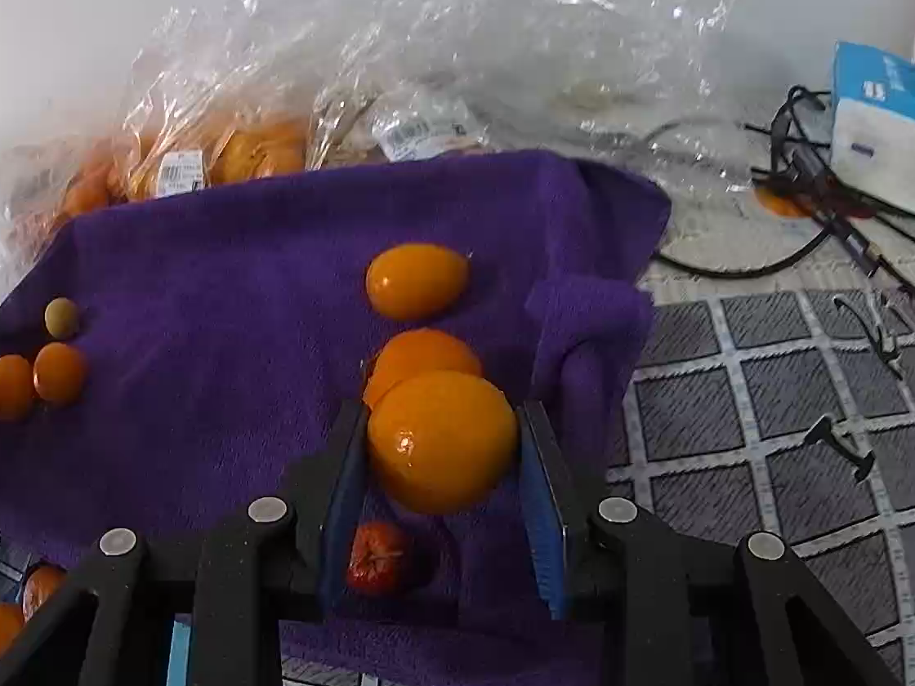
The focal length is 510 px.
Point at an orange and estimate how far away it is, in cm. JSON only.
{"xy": [443, 433], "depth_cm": 10.0}
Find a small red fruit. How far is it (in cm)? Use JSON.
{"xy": [380, 547], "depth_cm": 12.9}
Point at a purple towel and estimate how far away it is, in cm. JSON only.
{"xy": [229, 322], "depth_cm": 23.0}
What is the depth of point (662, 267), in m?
0.214
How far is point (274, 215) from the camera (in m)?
0.259
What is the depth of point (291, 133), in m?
0.316
